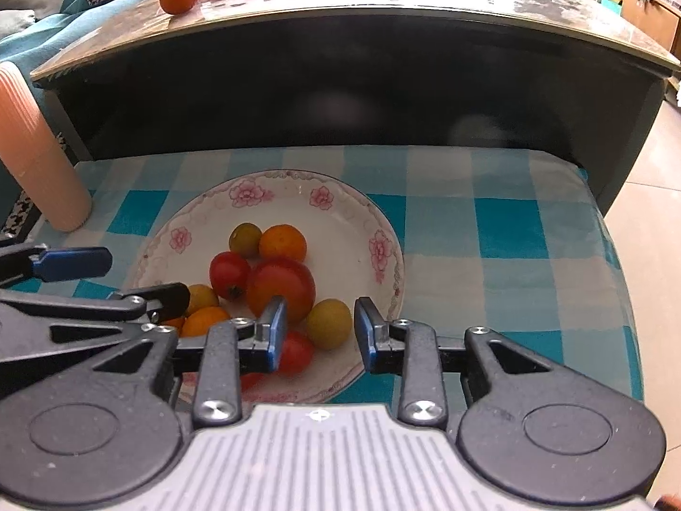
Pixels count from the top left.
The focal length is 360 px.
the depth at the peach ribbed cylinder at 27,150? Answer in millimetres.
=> 231 mm
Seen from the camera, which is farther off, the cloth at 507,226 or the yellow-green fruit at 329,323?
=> the cloth
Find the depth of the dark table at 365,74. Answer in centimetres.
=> 25.1 cm
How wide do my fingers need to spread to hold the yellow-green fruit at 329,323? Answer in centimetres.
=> 2.9 cm
